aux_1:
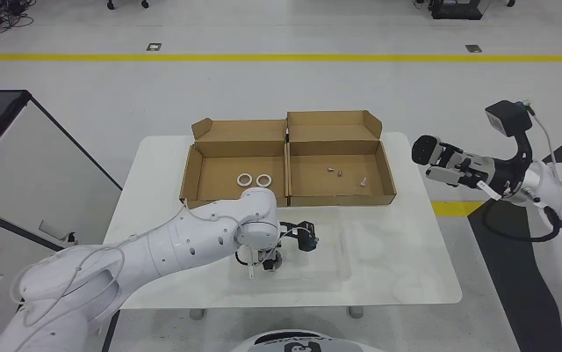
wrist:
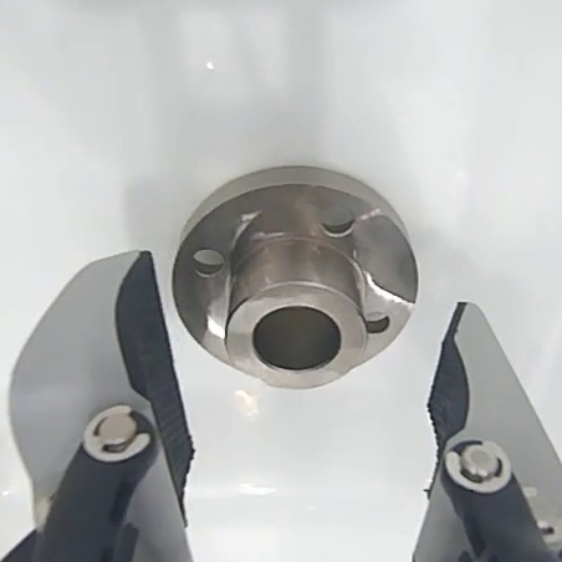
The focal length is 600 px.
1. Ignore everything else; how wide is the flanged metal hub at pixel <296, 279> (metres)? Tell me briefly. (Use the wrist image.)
Something like 0.054 m.
